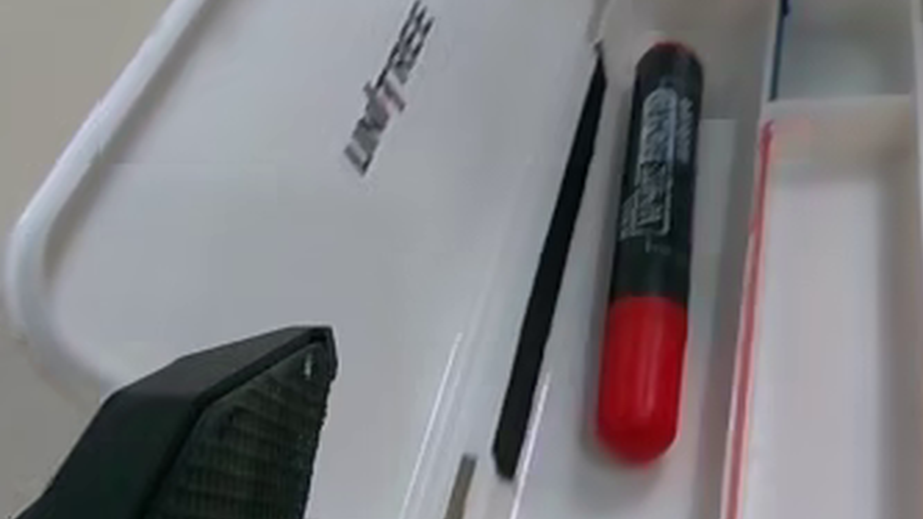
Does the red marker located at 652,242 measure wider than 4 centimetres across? no
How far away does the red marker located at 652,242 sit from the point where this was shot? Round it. about 24 centimetres
